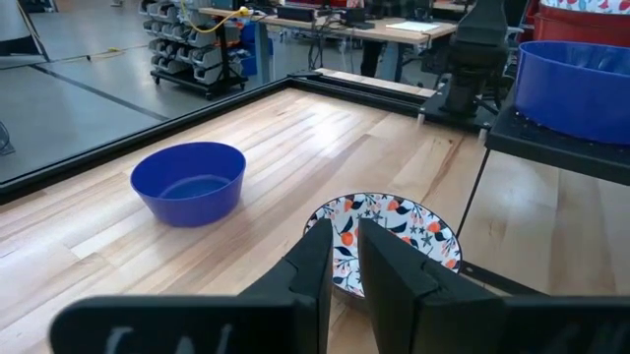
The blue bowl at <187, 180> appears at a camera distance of 397 millimeters.
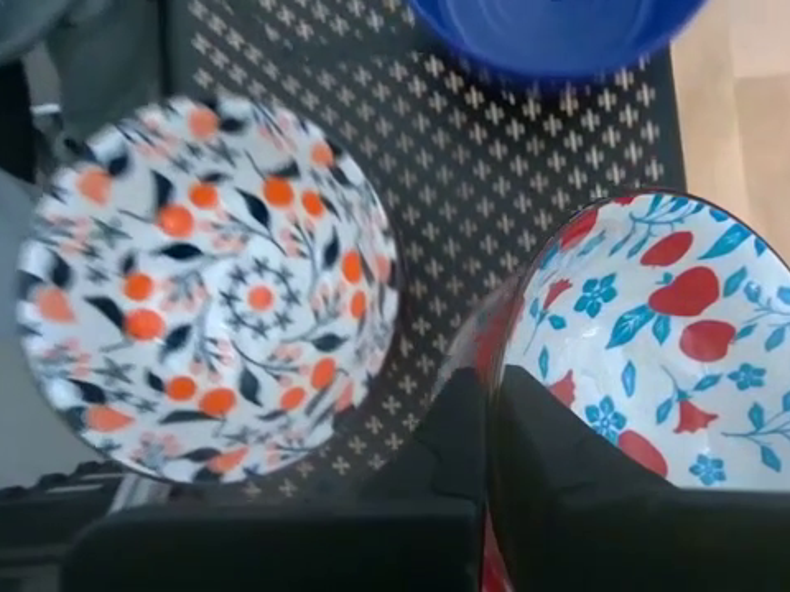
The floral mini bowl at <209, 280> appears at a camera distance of 207 millimeters.
